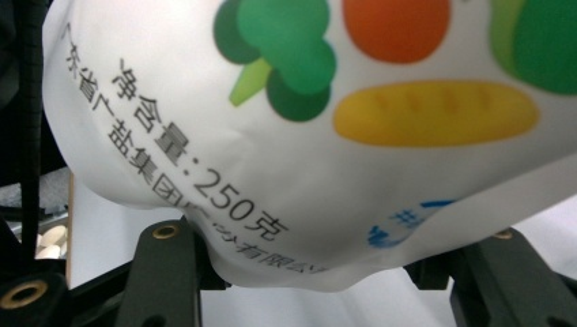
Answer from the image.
real distance the point at (78, 237) to the point at (323, 192)	191 mm
farther from camera (the point at (432, 237) vs the point at (93, 269))	the point at (93, 269)
the point at (323, 192) camera distance	52 mm
line length the point at (230, 303) to the point at (93, 269)	85 mm
distance from camera to the point at (376, 210)	54 mm
